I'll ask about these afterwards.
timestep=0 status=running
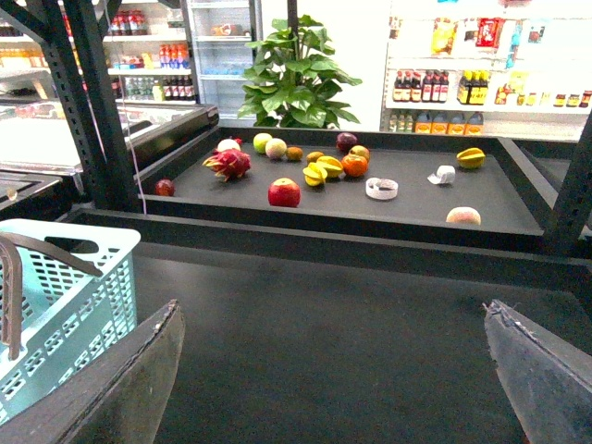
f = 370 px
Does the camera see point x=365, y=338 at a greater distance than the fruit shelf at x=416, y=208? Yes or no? no
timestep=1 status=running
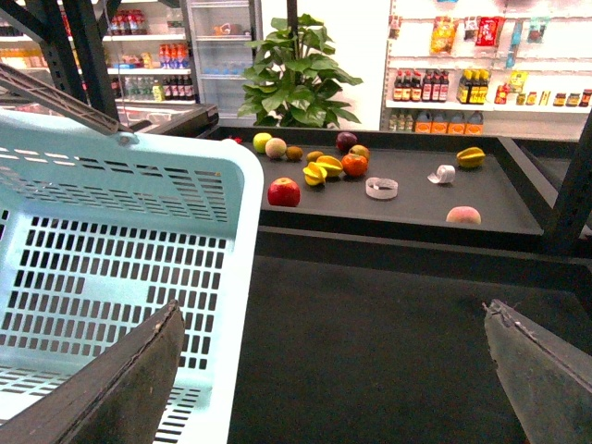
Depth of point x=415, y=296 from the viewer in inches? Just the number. 28.6
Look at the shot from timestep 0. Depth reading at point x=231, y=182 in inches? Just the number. 47.2
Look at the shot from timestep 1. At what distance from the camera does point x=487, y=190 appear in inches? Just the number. 44.7
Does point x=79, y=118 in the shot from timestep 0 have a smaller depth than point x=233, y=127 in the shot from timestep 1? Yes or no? yes
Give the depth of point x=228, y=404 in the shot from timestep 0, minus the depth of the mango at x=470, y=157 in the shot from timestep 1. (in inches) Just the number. -29.2
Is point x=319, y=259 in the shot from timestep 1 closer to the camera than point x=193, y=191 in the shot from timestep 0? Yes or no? yes
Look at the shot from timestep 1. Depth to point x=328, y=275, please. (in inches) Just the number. 30.9
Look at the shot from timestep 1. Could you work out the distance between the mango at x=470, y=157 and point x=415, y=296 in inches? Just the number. 30.2
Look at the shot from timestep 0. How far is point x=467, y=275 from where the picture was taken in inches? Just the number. 29.9
